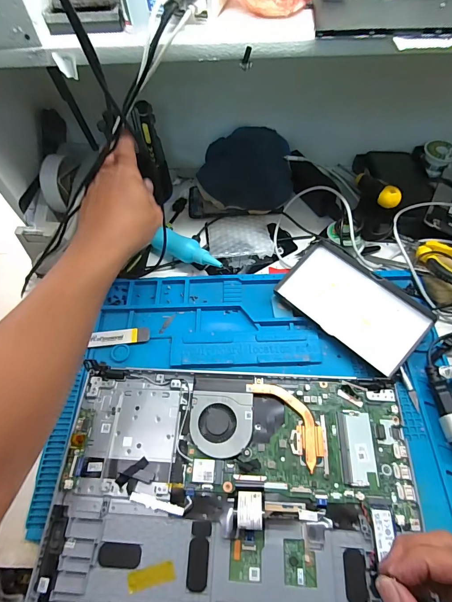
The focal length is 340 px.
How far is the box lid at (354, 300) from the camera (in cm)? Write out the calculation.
Edges: (295, 263), (415, 349)
Real span ≈ 19.2 cm
Apparent span = √((415 - 295)² + (349 - 263)²) = 148 px
Depth = focal length × real span / apparent span = 340 × 19.2 / 148 = 44.1 cm
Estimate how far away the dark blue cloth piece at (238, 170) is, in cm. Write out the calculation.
Edges: (196, 174), (291, 174)
Real span ≈ 15.7 cm
Apparent span = 291 - 196 = 95 px
Depth = focal length × real span / apparent span = 340 × 15.7 / 95 = 56.2 cm
